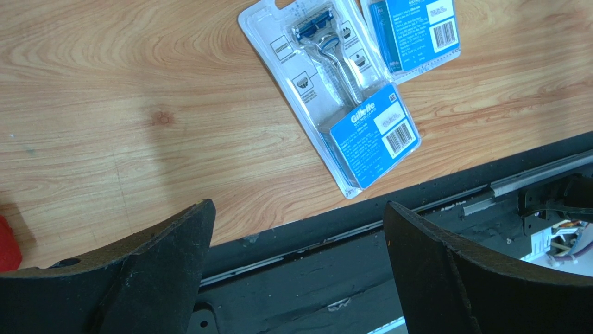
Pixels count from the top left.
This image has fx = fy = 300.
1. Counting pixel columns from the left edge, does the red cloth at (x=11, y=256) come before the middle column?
Yes.
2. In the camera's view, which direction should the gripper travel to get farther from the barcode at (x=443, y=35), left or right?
Left.
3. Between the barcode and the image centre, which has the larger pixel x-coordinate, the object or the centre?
The object.
